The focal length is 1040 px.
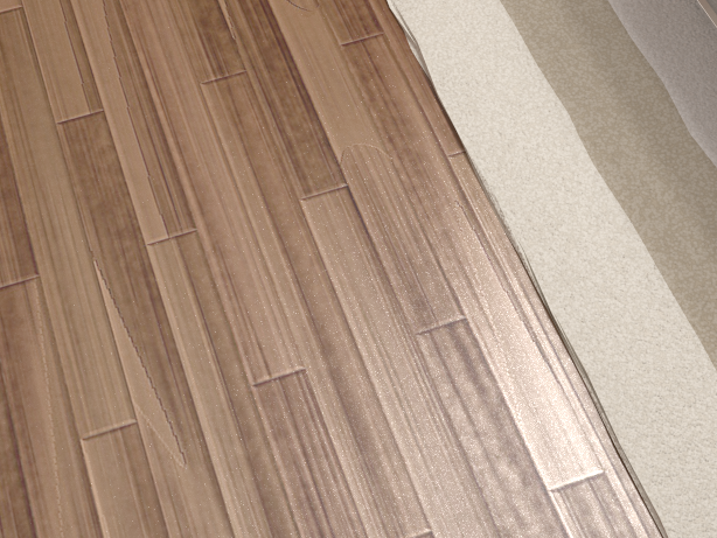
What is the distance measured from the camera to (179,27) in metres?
1.86

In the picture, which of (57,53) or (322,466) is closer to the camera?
(322,466)

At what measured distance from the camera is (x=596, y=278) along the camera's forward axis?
5.29 feet

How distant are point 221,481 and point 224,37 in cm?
82

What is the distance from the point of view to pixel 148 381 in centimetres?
151

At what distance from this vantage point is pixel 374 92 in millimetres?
1790

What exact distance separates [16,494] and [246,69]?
82cm

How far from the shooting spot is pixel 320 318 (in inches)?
61.9

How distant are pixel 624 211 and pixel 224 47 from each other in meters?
0.74

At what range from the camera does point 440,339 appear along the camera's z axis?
1.56 m

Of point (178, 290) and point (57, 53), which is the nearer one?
point (178, 290)

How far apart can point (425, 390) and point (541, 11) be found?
0.77 metres

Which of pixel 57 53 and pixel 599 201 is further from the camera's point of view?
pixel 57 53

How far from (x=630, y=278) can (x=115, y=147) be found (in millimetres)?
858

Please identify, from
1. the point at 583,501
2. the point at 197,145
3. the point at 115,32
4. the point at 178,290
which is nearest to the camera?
the point at 583,501

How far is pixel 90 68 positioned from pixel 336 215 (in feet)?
1.74

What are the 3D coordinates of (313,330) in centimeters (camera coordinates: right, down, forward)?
(-7, 9, 156)

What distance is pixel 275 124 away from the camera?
5.75ft

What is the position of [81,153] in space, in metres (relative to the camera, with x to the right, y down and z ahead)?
(-0.47, -0.19, 1.71)

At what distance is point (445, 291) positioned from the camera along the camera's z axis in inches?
63.1

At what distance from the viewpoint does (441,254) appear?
5.36ft

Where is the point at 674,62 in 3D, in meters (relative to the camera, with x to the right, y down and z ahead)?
(0.54, -0.36, 1.83)

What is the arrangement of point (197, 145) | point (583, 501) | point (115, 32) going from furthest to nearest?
1. point (115, 32)
2. point (197, 145)
3. point (583, 501)
